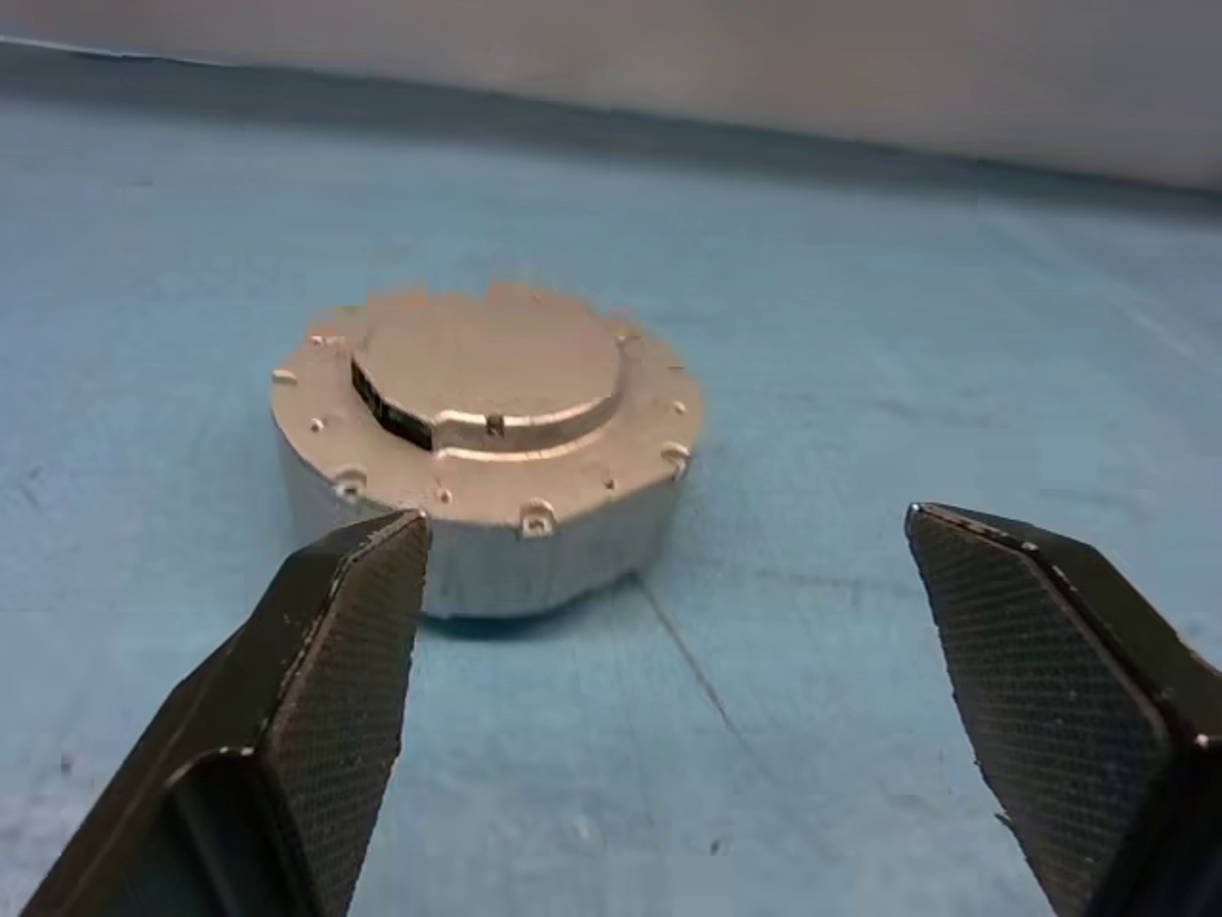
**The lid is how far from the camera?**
About 182 mm

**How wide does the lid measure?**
About 98 mm

